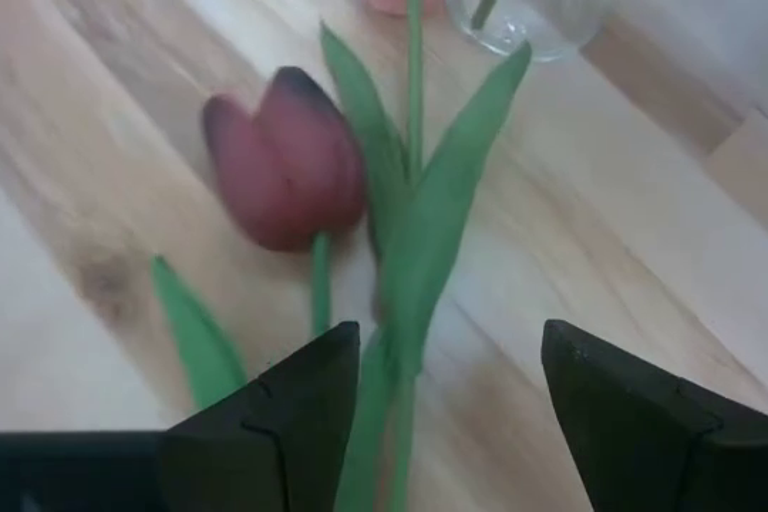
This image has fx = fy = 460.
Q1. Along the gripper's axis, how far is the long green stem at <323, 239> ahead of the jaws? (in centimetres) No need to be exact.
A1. 2

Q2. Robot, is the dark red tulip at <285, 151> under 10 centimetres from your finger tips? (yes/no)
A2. Yes.

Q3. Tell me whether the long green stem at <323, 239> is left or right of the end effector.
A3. left

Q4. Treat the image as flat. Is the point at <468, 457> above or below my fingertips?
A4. Below.

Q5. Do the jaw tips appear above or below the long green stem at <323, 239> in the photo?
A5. Below.

